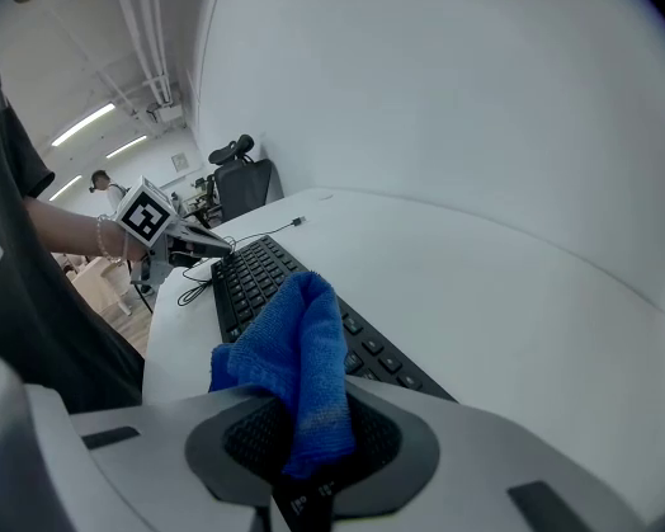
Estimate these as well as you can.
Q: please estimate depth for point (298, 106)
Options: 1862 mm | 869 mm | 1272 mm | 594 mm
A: 594 mm
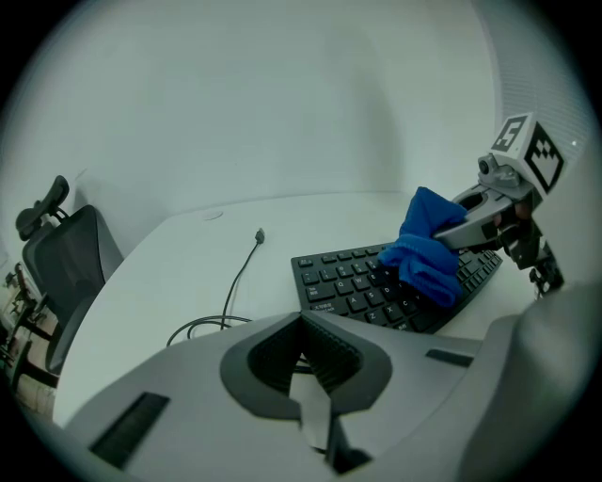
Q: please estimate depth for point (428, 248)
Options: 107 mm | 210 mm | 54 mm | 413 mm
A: 107 mm
